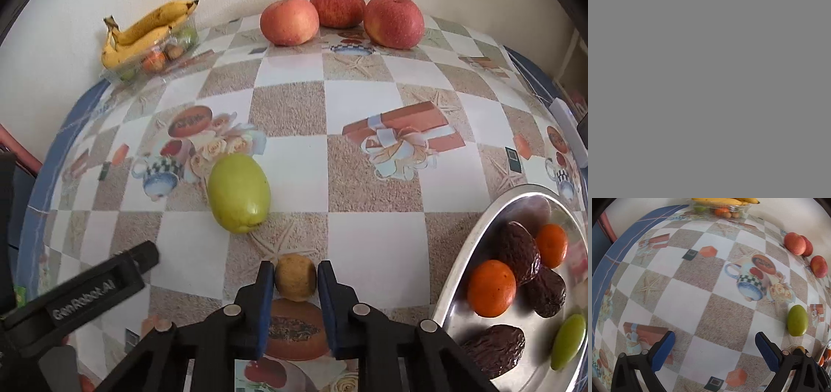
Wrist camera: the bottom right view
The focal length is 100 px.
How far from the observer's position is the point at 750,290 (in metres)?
0.136

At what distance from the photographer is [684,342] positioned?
108 millimetres

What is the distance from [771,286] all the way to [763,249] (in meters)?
0.087

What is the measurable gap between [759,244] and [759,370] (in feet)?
0.781

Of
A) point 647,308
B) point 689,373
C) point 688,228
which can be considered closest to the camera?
point 689,373

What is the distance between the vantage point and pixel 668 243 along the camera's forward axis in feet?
0.546

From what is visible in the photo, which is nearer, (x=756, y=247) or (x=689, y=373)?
(x=689, y=373)

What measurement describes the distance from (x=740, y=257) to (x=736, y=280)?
4.8 cm

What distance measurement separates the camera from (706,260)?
0.151m

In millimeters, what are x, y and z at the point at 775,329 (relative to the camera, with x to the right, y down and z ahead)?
(98, 52, 116)

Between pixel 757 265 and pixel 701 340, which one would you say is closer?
pixel 701 340

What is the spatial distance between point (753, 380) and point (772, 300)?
128 millimetres

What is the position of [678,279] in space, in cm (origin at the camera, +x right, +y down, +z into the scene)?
(-4.9, -2.3, 13.8)

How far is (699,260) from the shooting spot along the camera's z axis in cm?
15.1

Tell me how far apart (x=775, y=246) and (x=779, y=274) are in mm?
93

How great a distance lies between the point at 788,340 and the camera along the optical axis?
0.110m

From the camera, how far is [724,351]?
10.5 cm

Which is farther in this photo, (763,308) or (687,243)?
(687,243)

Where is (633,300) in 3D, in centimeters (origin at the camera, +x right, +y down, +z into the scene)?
(-13.3, 0.6, 12.3)

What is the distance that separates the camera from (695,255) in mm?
154

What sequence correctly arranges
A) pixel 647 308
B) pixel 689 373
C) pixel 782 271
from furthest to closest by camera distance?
1. pixel 782 271
2. pixel 647 308
3. pixel 689 373

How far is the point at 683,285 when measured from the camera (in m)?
0.135

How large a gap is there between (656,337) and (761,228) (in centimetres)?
36.9
